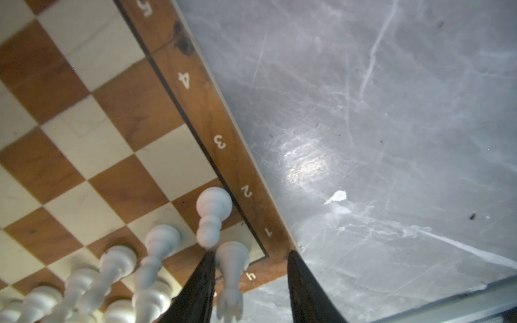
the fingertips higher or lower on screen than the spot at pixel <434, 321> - Higher
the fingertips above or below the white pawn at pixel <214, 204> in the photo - Below
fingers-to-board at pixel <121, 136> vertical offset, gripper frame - Up: 6.2cm
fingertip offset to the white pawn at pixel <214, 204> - Left: 1.5cm; up: 3.7cm; back: 0.1cm
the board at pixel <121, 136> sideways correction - Left: 5.3cm
